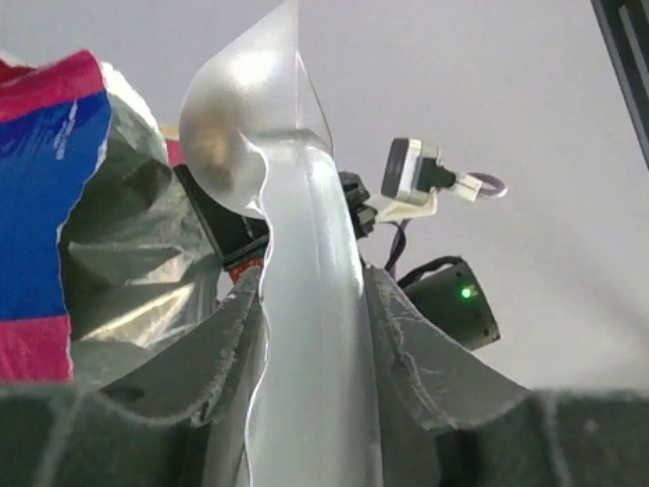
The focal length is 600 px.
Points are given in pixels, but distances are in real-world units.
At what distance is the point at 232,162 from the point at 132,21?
779mm

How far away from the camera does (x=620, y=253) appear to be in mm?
910

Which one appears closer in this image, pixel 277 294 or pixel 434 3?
pixel 277 294

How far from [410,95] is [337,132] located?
12.5 centimetres

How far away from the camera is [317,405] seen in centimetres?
11.3

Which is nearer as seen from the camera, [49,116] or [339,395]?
[339,395]

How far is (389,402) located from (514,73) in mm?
897

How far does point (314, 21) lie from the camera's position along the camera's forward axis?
873mm

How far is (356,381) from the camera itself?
0.118 meters

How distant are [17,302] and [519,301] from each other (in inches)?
30.93

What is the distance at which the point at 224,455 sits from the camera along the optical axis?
75 mm

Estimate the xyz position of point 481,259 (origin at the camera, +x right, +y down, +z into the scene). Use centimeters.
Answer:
(23.4, 2.3, 89.2)

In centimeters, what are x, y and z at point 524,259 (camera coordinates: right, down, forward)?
(30.0, 2.4, 89.7)

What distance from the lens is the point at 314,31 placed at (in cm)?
87.3

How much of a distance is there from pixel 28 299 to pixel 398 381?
186mm

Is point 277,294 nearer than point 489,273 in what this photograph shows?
Yes

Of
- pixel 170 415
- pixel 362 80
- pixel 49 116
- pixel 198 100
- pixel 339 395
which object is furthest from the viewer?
pixel 362 80

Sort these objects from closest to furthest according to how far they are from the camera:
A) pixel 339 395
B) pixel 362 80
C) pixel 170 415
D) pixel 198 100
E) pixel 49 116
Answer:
pixel 170 415, pixel 339 395, pixel 198 100, pixel 49 116, pixel 362 80

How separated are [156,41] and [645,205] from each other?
779 mm

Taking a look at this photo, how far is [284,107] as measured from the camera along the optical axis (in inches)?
6.76

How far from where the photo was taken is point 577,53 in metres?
0.908

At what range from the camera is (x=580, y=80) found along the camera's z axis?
908mm

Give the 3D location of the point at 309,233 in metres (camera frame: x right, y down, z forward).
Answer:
(-0.004, -0.003, 0.141)
